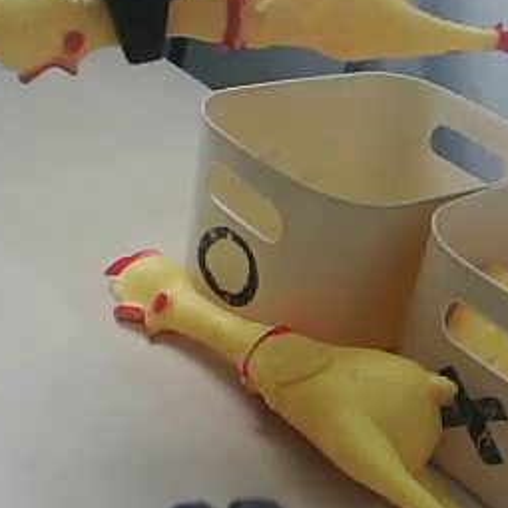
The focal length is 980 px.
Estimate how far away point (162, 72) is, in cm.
110.3
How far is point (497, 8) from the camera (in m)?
0.980
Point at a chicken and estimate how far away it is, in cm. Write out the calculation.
Location: (367, 407)
Endpoints: (325, 452), (393, 354)
Size in pixels = √((393 - 325)² + (452 - 354)²) = 119 px
True size ≈ 7.2 cm
Distance = focal length · true size / size in pixels = 980 · 7.2 / 119 = 59.3 cm
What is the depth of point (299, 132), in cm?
76.9
